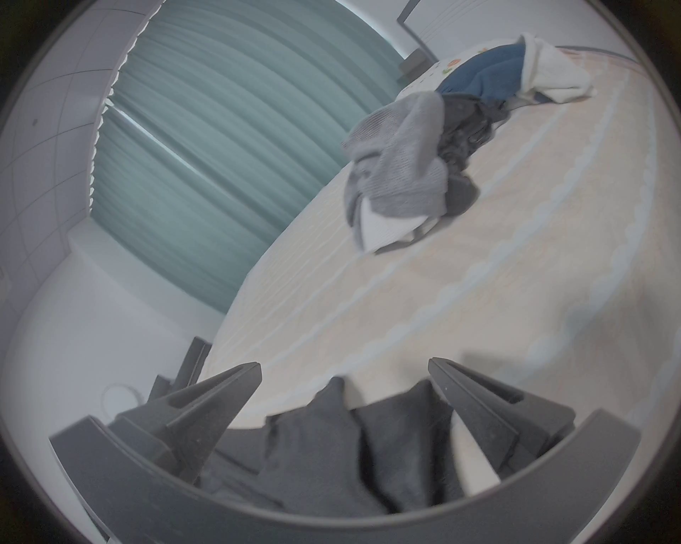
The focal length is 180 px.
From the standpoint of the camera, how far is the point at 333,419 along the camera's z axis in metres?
0.13

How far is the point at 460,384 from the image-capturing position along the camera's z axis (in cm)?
6.0

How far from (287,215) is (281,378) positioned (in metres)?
1.43

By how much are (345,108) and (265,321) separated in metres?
1.39

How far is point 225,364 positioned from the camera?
511 mm

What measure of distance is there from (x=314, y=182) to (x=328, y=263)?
119.5 centimetres

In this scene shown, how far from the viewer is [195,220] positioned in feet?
4.64

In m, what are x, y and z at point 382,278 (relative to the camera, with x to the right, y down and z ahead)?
(0.050, 0.007, 0.214)

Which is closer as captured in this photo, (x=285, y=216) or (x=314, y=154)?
(x=314, y=154)

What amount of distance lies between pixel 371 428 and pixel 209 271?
7.364 ft

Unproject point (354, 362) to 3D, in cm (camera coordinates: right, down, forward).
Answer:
(1.4, 9.0, 17.3)

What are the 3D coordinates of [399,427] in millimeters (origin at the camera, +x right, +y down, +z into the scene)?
(37, 97, 91)

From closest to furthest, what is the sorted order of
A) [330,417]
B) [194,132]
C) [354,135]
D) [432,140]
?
[330,417]
[432,140]
[354,135]
[194,132]

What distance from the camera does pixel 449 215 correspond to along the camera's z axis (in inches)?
7.03

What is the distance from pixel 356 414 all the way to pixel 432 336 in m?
0.09

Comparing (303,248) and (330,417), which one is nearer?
(330,417)

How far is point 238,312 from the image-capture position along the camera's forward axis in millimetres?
810

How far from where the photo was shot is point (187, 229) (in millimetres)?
1456

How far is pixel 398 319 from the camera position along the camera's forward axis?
164 mm

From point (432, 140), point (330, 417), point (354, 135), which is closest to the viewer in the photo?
point (330, 417)

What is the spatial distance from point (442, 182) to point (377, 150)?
0.09m

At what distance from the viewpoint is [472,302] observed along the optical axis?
11.9cm
